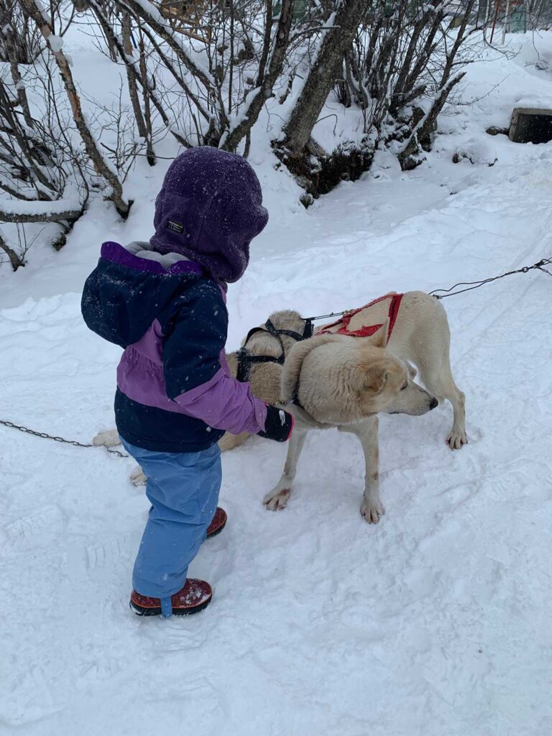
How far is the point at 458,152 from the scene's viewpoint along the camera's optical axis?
33.6 ft

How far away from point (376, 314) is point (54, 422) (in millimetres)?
2642

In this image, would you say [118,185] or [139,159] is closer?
[118,185]

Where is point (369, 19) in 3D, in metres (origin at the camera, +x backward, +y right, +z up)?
(-9.15, 1.96, 7.30)

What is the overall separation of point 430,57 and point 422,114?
4.12 ft

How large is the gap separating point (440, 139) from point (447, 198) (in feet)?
13.9

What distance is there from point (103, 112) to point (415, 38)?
22.1 feet

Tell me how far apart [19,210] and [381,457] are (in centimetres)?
584

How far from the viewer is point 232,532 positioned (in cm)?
270

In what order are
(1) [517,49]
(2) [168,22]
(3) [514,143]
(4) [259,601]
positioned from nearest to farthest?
(4) [259,601]
(2) [168,22]
(3) [514,143]
(1) [517,49]

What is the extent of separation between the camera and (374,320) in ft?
10.1

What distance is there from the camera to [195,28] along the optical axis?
6352 millimetres

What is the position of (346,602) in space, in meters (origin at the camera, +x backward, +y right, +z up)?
(-2.27, 0.37, -1.22)

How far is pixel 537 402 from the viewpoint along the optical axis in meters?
3.45

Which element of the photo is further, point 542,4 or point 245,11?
point 542,4

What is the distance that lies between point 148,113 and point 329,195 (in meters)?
3.86

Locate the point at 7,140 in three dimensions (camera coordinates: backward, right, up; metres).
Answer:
(-6.64, -4.08, 3.46)

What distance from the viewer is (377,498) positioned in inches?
108

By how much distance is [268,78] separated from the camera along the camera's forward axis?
6266mm

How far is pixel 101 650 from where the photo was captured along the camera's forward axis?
2074mm

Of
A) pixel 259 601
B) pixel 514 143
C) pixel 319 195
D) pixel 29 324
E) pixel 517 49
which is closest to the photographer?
pixel 259 601

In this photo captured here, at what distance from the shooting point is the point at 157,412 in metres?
1.84
